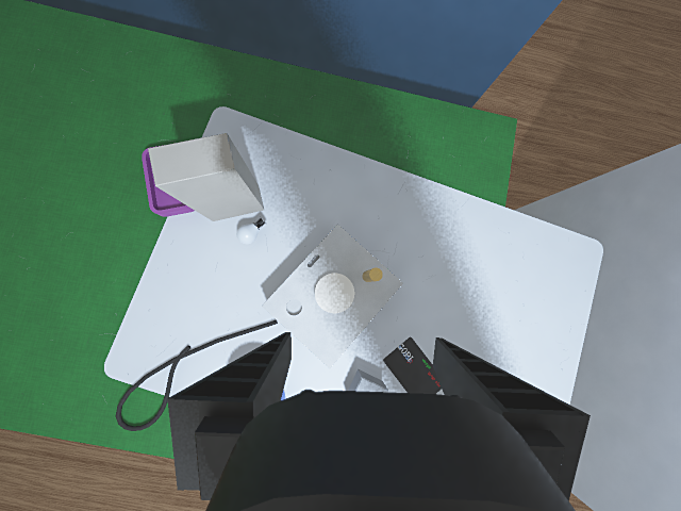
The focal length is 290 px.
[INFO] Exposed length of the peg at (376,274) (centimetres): 5.7 centimetres
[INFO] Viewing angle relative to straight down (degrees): 7°
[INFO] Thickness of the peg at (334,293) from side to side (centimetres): 5.2 centimetres
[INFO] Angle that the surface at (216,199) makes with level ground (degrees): 90°
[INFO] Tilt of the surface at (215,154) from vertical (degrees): 90°
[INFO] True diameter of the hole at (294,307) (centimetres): 2.1 centimetres
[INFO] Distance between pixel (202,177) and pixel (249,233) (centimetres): 12.7 centimetres
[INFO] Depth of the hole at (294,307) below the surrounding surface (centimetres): 0.6 centimetres
